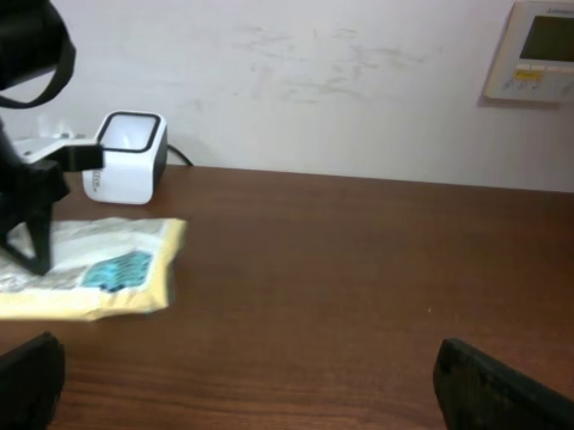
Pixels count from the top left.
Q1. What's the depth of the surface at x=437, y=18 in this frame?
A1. 53.3cm

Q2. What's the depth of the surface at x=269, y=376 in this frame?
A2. 28.9cm

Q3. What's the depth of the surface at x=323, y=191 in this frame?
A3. 58.0cm

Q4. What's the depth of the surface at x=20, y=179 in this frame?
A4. 26.8cm

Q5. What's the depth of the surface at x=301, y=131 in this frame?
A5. 60.0cm

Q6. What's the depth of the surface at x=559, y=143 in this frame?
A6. 64.0cm

